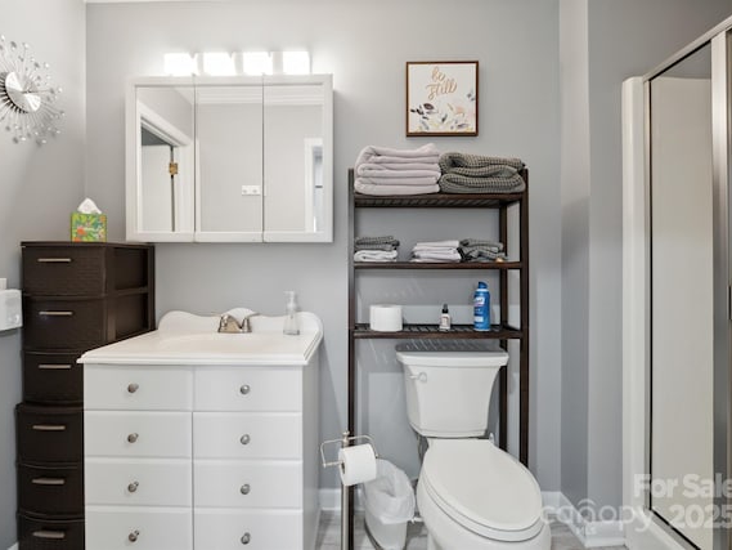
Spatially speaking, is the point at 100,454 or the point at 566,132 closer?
the point at 100,454

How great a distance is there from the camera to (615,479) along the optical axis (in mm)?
1827

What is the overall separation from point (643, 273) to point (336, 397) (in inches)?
57.8

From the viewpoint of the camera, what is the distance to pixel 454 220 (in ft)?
6.74

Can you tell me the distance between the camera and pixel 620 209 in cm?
182

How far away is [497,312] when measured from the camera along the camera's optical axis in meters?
2.09

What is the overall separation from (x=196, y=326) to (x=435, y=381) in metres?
1.16

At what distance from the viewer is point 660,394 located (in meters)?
1.76

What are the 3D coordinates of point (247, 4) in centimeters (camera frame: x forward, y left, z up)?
(203, 57, 131)

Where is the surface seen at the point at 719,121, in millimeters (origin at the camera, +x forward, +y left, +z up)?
(1466, -1198, 519)

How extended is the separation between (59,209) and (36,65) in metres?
0.60

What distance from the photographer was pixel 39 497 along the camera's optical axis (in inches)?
63.3

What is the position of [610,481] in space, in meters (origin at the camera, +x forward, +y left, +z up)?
(1.83, -1.04, -0.88)

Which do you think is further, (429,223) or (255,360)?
(429,223)

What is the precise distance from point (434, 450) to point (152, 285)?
4.94 feet

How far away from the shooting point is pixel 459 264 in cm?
175

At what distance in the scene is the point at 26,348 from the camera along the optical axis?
5.40 feet

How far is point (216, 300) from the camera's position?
2069 mm

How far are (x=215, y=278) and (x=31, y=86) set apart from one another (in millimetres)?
1082

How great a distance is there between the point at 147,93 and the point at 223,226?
2.38 ft

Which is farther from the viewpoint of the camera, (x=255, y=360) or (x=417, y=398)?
(x=417, y=398)
